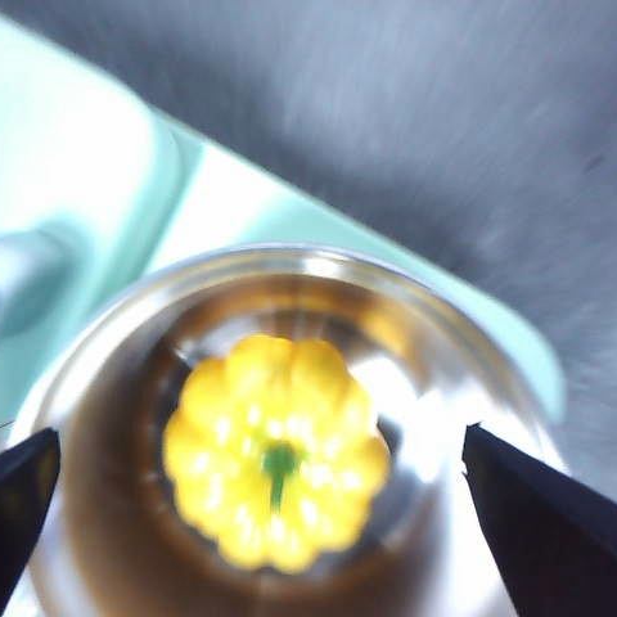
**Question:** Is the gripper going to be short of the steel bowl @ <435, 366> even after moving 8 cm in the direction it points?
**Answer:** No

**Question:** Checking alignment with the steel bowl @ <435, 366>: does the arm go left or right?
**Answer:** right

